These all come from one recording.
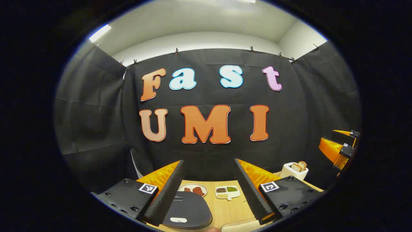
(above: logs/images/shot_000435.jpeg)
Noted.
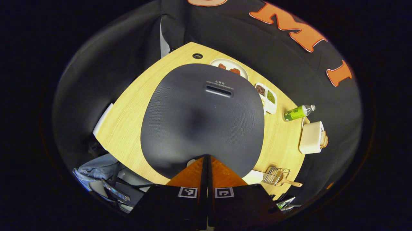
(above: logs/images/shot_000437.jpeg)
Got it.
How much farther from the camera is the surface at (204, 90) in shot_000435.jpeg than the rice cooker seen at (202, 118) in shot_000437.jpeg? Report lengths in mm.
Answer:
618 mm
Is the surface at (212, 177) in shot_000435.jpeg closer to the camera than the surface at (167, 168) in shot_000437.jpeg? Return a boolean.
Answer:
false
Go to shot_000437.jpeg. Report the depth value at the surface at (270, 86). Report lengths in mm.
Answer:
515 mm
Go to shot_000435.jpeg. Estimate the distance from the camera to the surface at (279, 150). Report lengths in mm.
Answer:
598 mm
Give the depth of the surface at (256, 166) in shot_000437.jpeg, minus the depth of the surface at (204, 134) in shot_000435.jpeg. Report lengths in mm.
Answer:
-394 mm
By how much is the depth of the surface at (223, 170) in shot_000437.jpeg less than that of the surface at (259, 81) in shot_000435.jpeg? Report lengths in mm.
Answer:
634 mm
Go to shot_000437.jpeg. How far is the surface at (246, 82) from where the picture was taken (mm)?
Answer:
206 mm
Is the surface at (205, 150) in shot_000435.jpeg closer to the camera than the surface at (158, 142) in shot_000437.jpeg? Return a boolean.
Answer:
false
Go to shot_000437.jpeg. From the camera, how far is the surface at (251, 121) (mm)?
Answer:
185 mm
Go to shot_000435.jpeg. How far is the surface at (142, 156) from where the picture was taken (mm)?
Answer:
891 mm
